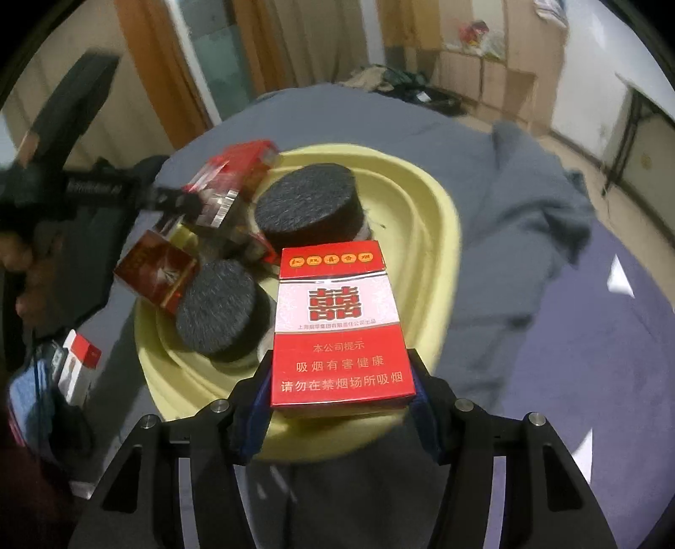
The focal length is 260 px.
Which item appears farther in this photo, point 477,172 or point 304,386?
point 477,172

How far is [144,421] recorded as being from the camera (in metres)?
0.060

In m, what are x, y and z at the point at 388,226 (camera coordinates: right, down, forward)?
(0.040, -0.049, 0.207)

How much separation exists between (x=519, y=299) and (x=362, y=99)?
1.472 feet

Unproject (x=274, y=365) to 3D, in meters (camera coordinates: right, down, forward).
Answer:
(-0.026, 0.032, 0.100)

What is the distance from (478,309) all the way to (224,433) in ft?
0.517

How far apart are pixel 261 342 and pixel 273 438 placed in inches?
2.63

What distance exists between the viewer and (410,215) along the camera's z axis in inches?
7.53

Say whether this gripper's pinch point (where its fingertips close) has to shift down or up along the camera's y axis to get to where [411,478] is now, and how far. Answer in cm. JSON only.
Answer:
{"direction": "down", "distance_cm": 8.3}

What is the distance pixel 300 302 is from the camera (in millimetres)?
122

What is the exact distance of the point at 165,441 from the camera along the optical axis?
6.0 cm

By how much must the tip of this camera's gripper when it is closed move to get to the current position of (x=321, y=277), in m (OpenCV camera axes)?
(-0.010, -0.041, 0.002)

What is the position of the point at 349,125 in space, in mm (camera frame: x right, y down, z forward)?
(16, -249, 348)

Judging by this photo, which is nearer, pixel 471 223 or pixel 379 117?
pixel 471 223

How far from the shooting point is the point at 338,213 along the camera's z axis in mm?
144

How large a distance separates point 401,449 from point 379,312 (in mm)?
96

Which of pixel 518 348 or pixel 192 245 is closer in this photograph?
pixel 518 348

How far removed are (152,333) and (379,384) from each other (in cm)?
19.5

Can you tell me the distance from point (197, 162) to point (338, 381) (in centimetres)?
48.2

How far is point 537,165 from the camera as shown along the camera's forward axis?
17.0 centimetres

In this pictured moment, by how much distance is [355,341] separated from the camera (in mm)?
105

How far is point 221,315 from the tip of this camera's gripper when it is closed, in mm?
82

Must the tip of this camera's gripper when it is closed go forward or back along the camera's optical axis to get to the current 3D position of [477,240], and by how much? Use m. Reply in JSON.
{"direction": "forward", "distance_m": 0.044}

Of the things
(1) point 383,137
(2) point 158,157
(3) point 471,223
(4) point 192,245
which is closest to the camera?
(3) point 471,223

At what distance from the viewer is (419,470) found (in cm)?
12.8

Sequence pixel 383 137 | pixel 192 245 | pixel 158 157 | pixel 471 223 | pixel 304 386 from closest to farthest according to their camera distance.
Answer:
pixel 304 386, pixel 471 223, pixel 192 245, pixel 383 137, pixel 158 157

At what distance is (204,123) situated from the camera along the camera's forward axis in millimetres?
1280
